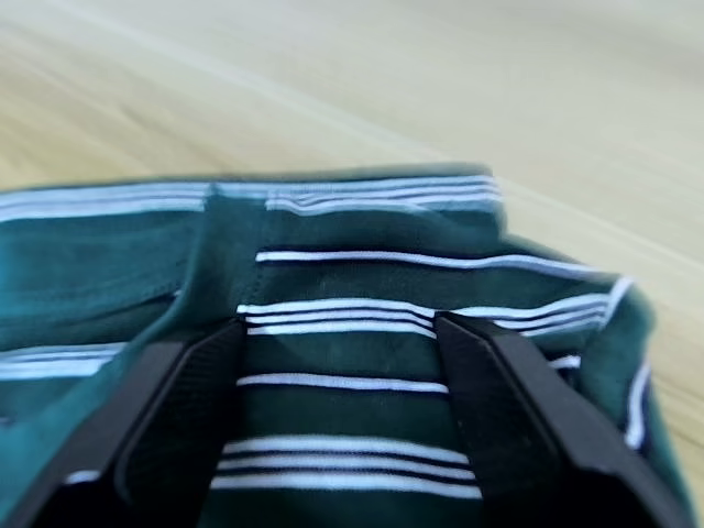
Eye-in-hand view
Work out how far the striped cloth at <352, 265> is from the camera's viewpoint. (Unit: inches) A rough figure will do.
Around 4 in.
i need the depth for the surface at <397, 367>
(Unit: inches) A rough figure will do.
Around 4 in.
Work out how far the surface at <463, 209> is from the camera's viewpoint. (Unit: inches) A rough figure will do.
Around 4 in.
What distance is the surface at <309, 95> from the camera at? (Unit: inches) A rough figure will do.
Around 6 in.
